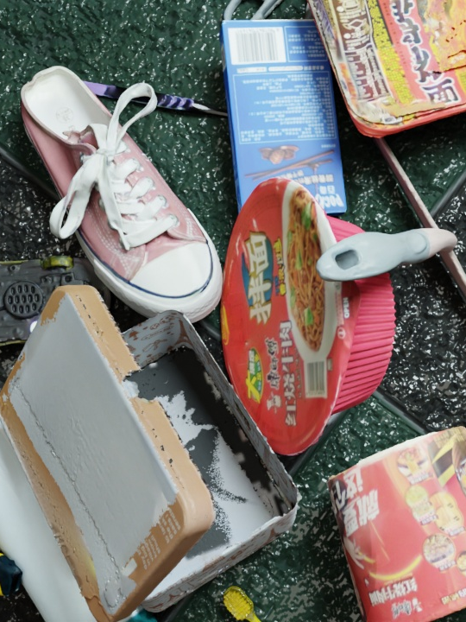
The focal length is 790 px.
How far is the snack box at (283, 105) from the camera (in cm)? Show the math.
Endpoints: (308, 19), (329, 214)
Real size ≈ 15.6 cm
Apparent size = √((329 - 308)² + (214 - 19)²) = 196 px
Distance = focal length × real size / apparent size = 790 × 15.6 / 196 = 62.9 cm
